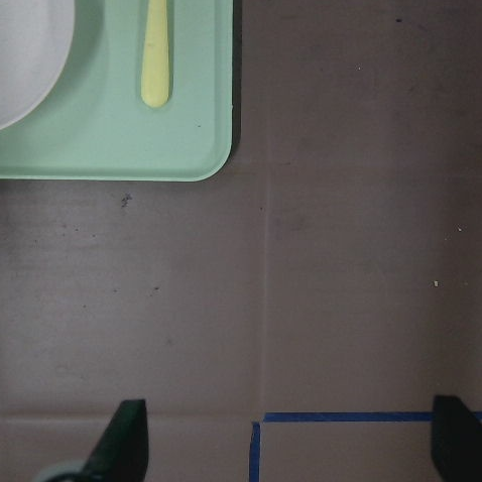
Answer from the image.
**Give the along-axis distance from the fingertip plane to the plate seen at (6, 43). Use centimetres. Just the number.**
22.9

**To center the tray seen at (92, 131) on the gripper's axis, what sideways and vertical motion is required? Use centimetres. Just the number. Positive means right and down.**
-14.7, -12.5

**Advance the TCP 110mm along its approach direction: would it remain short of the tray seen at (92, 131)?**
yes

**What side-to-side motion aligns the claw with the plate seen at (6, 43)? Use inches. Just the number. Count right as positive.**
-8.2

